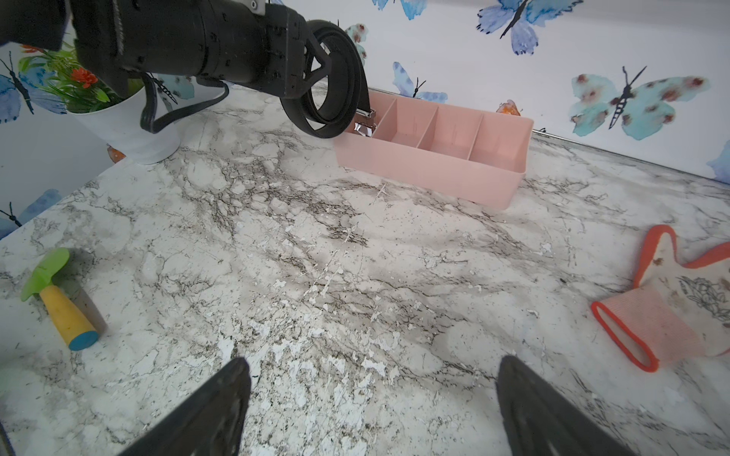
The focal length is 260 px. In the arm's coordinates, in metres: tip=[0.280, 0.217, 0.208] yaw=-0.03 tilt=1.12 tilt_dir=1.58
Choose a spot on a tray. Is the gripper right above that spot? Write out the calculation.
Tray: at (437, 140)
Spot straight below the gripper: (381, 412)
Gap right in the picture ≈ 0.107 m
Gap up in the picture ≈ 0.370 m
Picture right, in the arm's axes = (cos(yaw), sin(yaw)) = (cos(-0.03), sin(-0.03)) = (1.000, -0.030)
Picture up, in the arm's axes = (-sin(yaw), cos(yaw)) = (0.030, 1.000)
Move = gap right × picture right + gap up × picture up = 0.107 × (1.000, -0.030) + 0.370 × (0.030, 1.000) = (0.118, 0.367) m
Goal = tip + move = (0.280, 0.217) + (0.118, 0.367) = (0.398, 0.584) m
Length of the move = √(0.118² + 0.367²) = 0.386 m
Lined up (within 0.02 m)? 0.386 ≥ 0.02, so no
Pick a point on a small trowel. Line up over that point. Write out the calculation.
Small trowel: at (80, 334)
Spot straight below the gripper: (381, 412)
Gap right in the picture ≈ -0.351 m
Gap up in the picture ≈ 0.065 m
Picture right, in the arm's axes = (cos(yaw), sin(yaw)) = (cos(-0.03), sin(-0.03)) = (1.000, -0.030)
Picture up, in the arm's axes = (-sin(yaw), cos(yaw)) = (0.030, 1.000)
Move = gap right × picture right + gap up × picture up = -0.351 × (1.000, -0.030) + 0.065 × (0.030, 1.000) = (-0.349, 0.076) m
Goal = tip + move = (0.280, 0.217) + (-0.349, 0.076) = (-0.069, 0.293) m
Length of the move = √((-0.349)² + 0.076²) = 0.357 m
Lined up before moving (within 0.02 m)? 0.357 ≥ 0.02, so no
